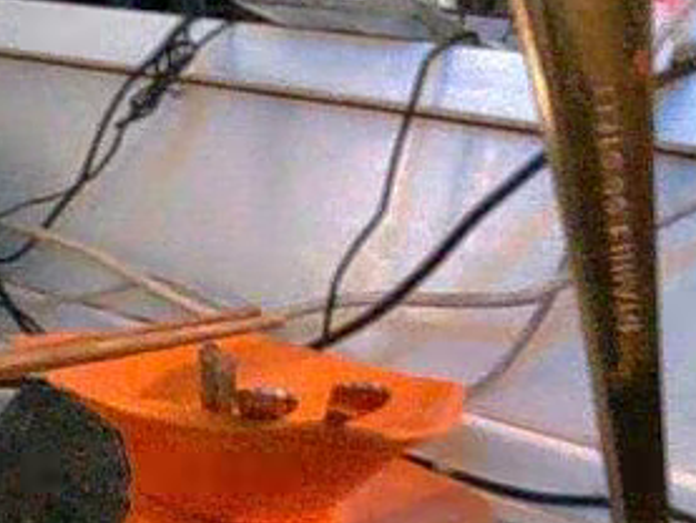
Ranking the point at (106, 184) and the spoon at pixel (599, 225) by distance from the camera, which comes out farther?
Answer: The point at (106, 184) lies farther out.
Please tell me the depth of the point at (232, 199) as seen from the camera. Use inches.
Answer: Roughly 25.4 inches from the viewpoint.
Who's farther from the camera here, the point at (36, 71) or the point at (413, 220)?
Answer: That's the point at (36, 71).
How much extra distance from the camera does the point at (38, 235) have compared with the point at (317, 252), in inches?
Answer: 3.7 inches farther.
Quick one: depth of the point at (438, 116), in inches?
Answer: Somewhere near 22.8 inches.
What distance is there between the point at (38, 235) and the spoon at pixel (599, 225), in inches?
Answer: About 25.9 inches, straight-line.
